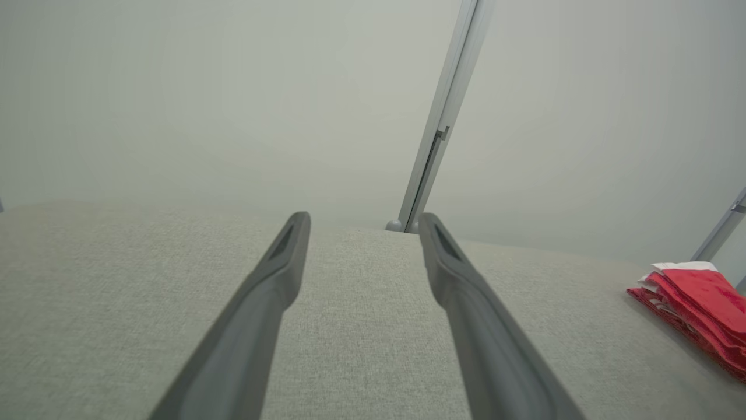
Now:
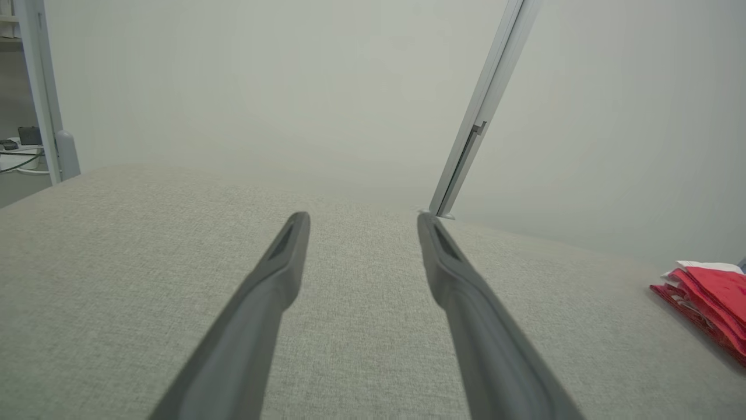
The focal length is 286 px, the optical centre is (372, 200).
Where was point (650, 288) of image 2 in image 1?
[627, 292]
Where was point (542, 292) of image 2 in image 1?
[520, 316]
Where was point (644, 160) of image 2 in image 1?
[606, 155]
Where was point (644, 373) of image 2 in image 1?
[635, 402]
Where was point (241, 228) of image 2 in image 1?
[165, 279]
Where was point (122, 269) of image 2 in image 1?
[1, 356]
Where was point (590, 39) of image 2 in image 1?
[546, 37]
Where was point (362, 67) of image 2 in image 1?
[315, 75]
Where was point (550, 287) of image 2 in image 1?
[528, 308]
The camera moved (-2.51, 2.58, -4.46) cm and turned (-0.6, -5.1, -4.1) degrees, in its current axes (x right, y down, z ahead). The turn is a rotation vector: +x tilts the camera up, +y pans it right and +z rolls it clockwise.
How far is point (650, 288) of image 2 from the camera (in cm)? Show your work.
Match in image 1: (627, 292)
Lens distortion: too large to triangulate
Depth: about 43.3 cm
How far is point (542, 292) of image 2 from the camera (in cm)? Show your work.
Match in image 1: (520, 316)
Lens distortion: small
With the camera's turn undone = (520, 316) rotated by (0.6, 5.1, 4.1) degrees = (544, 330)
Disparity in y = 330 - 292 = 38 px
Pixels from centre = 330 - 200 = 130 px
Depth = (focal length * move down - pixels from centre * move ahead) / disparity = (286 * 2.58 - 130 * (-4.46)) / 38 = (737.88 - (-579.8)) / 38 = 1317.68 / 38 = 34.7 cm
